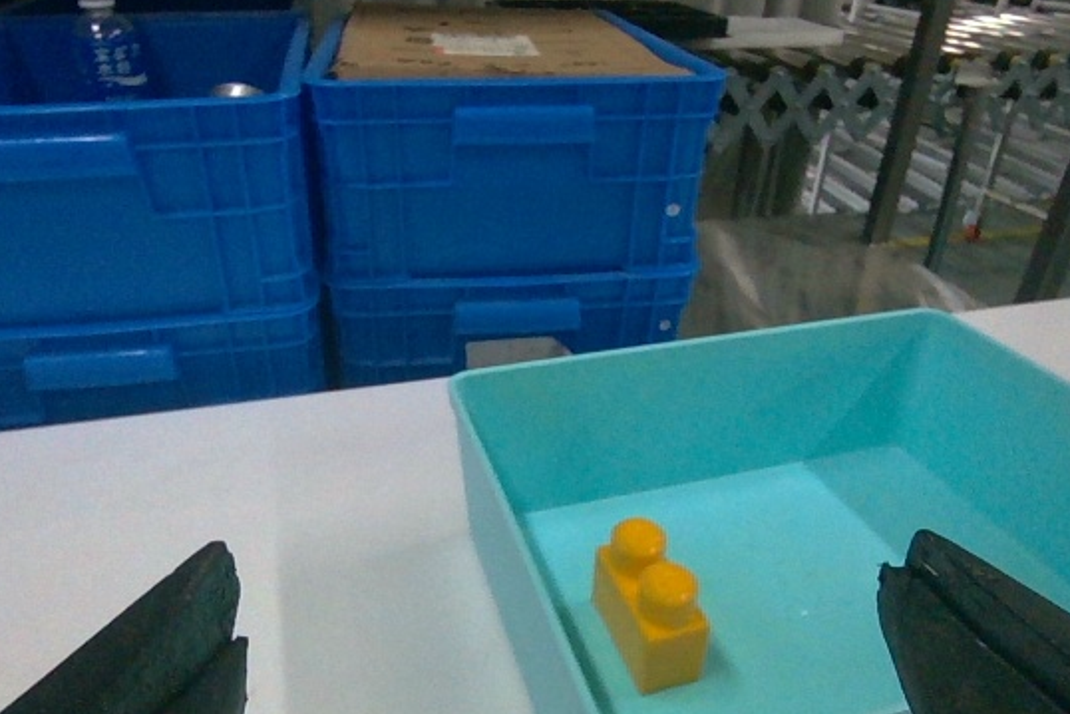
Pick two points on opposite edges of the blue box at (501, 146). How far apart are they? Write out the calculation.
Real size ≈ 29.7 cm
Edges: (321, 152), (705, 141)
Size in the image = √((705 − 321)² + (152 − 141)²) = 384 px
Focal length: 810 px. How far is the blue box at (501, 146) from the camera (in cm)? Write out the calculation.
Distance = focal length × real size ÷ size in the image = 810 × 29.7 ÷ 384 = 62.6 cm
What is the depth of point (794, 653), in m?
0.389
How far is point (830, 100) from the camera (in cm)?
165.2
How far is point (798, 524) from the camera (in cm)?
47.4
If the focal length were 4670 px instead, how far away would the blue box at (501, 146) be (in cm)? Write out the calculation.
Distance = focal length × real size ÷ size in the image = 4670 × 29.7 ÷ 384 = 361.2 cm
